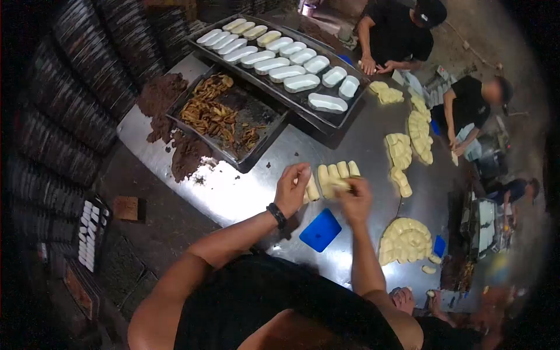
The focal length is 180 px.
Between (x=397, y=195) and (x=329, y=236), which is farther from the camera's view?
(x=397, y=195)

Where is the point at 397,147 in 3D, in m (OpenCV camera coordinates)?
(0.495, -0.105, 0.661)

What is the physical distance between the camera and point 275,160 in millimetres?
588

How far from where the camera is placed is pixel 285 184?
1.244ft

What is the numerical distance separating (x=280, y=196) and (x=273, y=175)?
0.643 feet

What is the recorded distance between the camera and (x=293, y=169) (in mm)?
393

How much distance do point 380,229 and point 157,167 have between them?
2.699ft

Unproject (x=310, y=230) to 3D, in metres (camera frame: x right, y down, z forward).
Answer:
(0.085, 0.180, 0.531)

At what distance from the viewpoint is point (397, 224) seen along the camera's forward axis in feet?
1.88

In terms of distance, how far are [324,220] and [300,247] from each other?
0.377ft

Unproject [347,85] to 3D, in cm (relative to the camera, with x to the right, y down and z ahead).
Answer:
(26.1, -34.9, 63.8)

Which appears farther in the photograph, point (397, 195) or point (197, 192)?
point (397, 195)

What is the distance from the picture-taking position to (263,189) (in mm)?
546

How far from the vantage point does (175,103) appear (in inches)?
21.02

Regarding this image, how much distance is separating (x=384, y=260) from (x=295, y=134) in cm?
56.8

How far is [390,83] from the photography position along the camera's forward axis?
77.3 cm

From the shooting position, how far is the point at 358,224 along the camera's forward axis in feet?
1.19

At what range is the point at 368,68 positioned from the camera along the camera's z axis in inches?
31.58

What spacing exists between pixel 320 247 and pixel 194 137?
21.16 inches

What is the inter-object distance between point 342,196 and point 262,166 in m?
0.28
